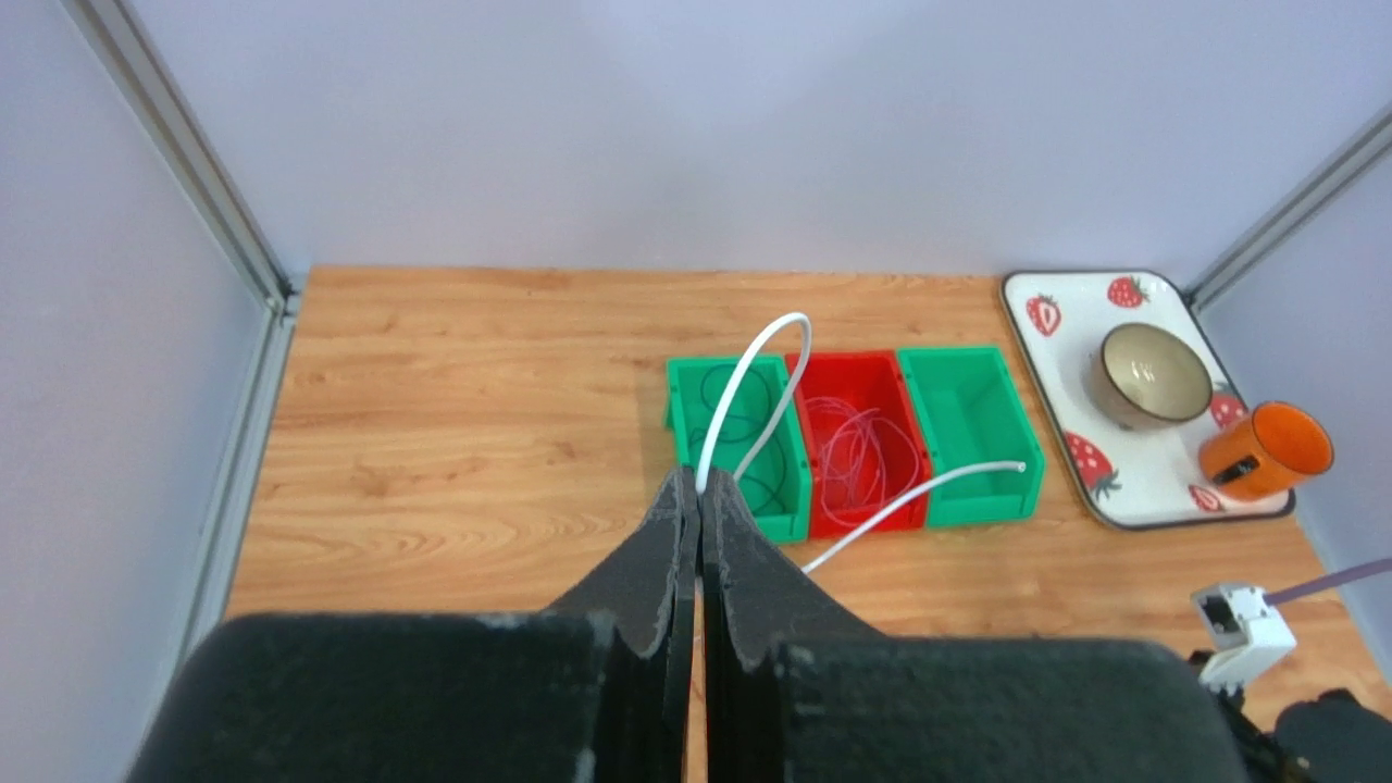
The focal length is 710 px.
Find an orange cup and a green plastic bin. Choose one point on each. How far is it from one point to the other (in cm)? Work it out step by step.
Orange cup: at (1274, 449), depth ≈ 74.9 cm
Green plastic bin: at (969, 409), depth ≈ 79.5 cm
Gap in the image plane ≈ 31.5 cm
Depth gap = 79.5 − 74.9 = 4.6 cm
Total distance = √(gap in the image plane² + depth gap²) = √(31.5² + 4.6²) = 31.8 cm
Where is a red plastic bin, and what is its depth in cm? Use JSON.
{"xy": [857, 378], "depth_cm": 76.1}
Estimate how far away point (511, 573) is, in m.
0.649
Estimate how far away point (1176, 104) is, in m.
0.710
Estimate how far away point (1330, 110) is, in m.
0.734
